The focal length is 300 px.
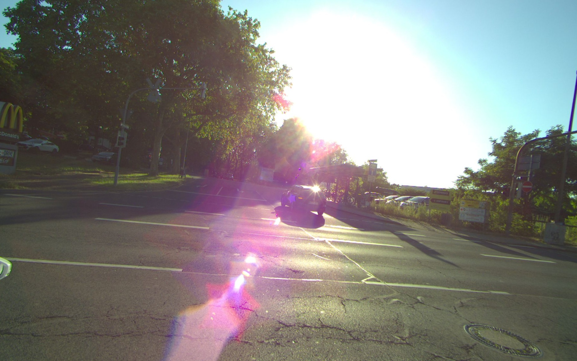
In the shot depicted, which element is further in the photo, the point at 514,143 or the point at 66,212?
the point at 514,143

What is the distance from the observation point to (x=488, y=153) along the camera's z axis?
73.7ft

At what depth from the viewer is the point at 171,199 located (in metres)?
15.7

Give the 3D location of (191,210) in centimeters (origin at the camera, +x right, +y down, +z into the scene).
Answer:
(-402, 86, 1211)

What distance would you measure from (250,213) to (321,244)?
5.90 m

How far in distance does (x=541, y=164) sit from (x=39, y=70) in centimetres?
3275

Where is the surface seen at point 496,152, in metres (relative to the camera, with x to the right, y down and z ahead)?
(16.43, -2.79, 23.52)

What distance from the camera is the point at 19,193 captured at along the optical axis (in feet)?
36.6

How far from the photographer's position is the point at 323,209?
50.1ft

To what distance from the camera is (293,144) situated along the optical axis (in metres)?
56.1

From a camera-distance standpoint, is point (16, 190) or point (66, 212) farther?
point (16, 190)

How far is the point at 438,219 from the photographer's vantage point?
20.2 meters

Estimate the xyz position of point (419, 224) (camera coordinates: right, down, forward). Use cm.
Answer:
(778, 208, 1782)

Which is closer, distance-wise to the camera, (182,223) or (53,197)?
(182,223)

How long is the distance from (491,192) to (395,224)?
934 cm

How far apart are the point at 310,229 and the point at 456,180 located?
122 ft

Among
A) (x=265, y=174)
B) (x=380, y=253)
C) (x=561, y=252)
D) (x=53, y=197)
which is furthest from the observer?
(x=265, y=174)

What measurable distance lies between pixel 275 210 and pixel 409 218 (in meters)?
9.83

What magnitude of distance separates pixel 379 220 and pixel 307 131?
44241 mm

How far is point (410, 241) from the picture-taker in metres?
11.2

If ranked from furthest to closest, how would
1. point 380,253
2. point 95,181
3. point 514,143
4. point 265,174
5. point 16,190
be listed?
point 265,174 > point 514,143 > point 95,181 > point 16,190 > point 380,253

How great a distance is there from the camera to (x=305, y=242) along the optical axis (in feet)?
26.8

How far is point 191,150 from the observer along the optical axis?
49702 millimetres
